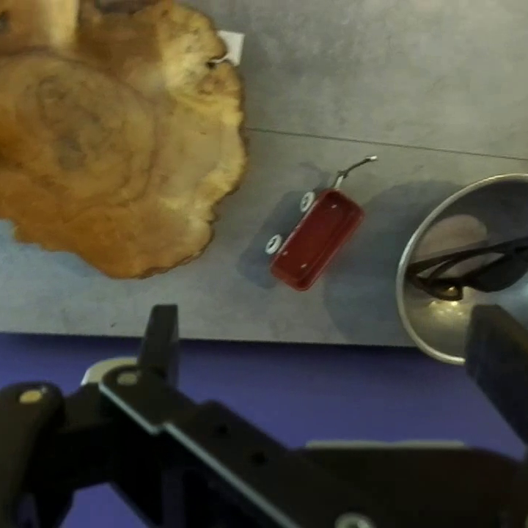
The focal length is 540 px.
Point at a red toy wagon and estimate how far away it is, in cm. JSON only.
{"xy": [317, 243], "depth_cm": 53.2}
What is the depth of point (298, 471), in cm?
8.0
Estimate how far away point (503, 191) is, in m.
0.527
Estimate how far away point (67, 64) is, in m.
0.455
